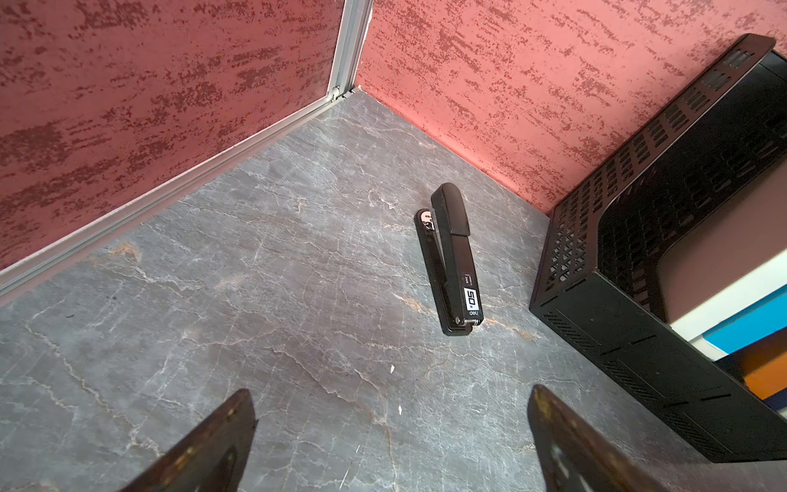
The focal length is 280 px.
- Is the black stapler at pixel (444, 228) still farther away than 100 millimeters along the line the tool tip is pointing?
= yes
- What's the lateral misalignment of the black stapler at pixel (444, 228) relative to the jaws (mm)? No need to be exact. Positive means left.
= -56
